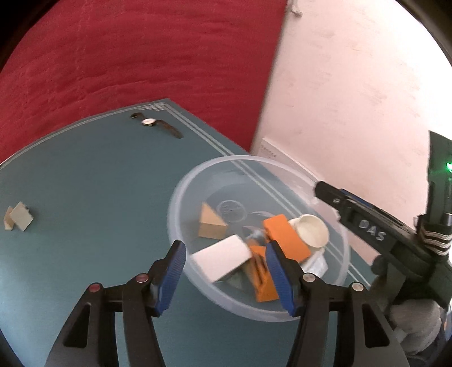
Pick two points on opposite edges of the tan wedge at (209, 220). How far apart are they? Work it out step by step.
Real span ≈ 2.7 cm
Endpoints: (199, 219), (226, 223)
Span in the image = sqrt((226 - 199)^2 + (223 - 219)^2) = 27 px
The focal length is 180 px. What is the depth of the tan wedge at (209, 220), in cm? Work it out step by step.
Distance from the camera = focal length * real span / span in the image = 180 * 2.7 / 27 = 18.0 cm
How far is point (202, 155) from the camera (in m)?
0.299
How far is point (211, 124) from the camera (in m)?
0.690
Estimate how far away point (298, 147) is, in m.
0.765
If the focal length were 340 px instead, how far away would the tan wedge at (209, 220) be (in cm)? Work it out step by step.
Distance from the camera = focal length * real span / span in the image = 340 * 2.7 / 27 = 34.0 cm
